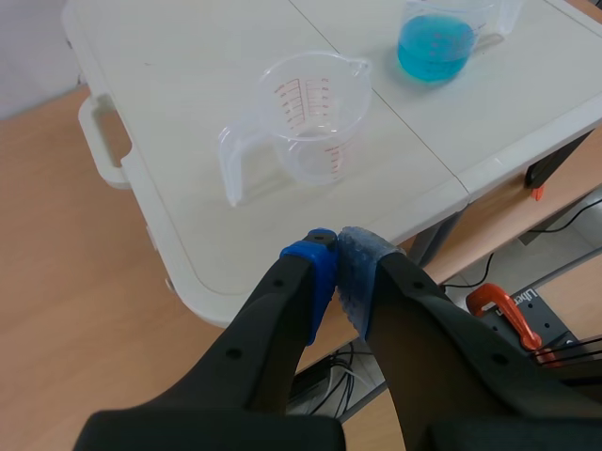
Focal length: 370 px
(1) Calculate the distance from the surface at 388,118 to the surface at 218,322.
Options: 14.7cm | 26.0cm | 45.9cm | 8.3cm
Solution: 26.0cm
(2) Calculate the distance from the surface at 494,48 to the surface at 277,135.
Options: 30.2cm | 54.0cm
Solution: 30.2cm
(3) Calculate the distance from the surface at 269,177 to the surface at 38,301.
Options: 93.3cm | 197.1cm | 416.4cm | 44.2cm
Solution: 44.2cm
